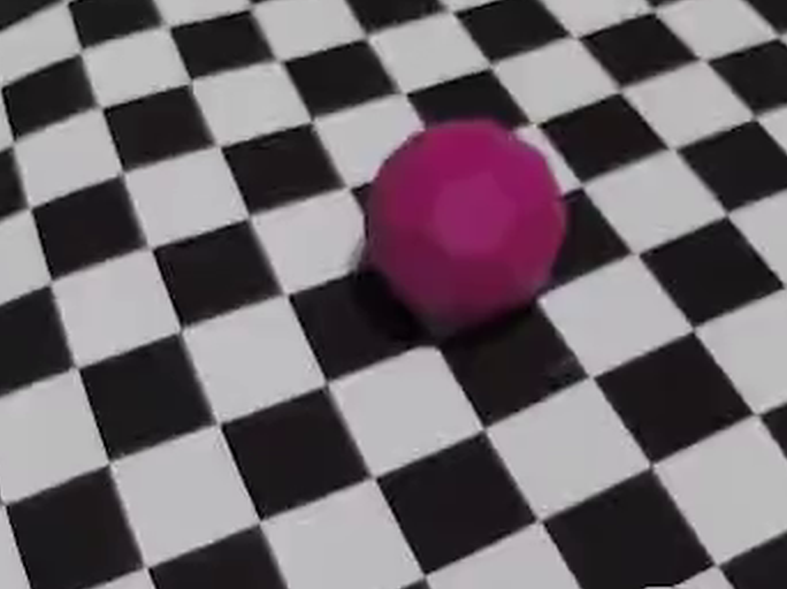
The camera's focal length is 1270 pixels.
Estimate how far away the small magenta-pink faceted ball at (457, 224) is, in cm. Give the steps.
Real size ≈ 3.2 cm
Edges: (376, 265), (553, 177)
Apparent size = √((553 − 376)² + (265 − 177)²) = 198 px
Depth = focal length × real size / apparent size = 1270 × 3.2 / 198 = 20.5 cm
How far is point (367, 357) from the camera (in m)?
0.22
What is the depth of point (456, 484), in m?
0.20
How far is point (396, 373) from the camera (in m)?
0.21
